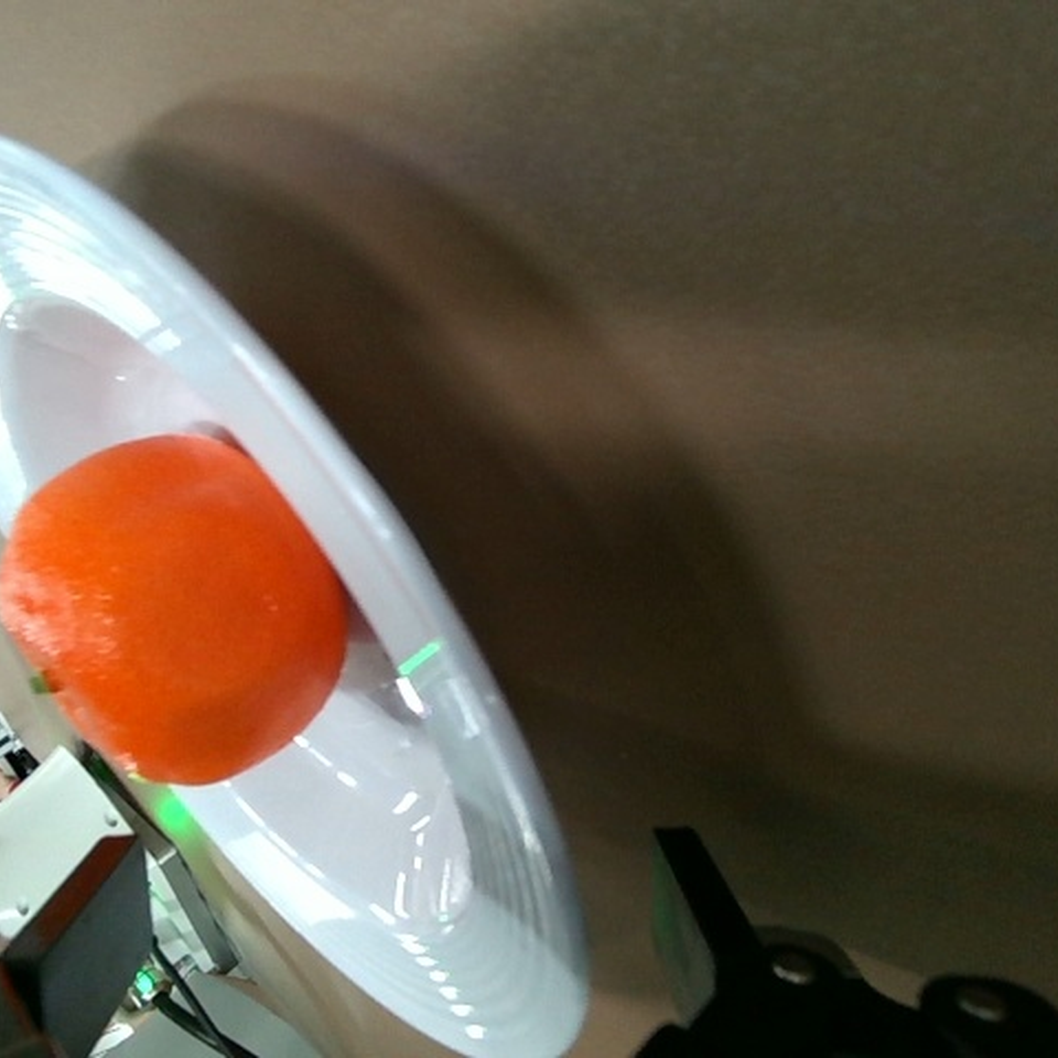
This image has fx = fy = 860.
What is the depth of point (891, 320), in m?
0.084
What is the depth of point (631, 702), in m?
0.144
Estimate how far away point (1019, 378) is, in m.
0.079
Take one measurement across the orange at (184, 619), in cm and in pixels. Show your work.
True span ≈ 6.3 cm
Opposite edges: (76, 465), (276, 750)
Span in the image = √((276 − 76)² + (750 − 465)²) = 348 px
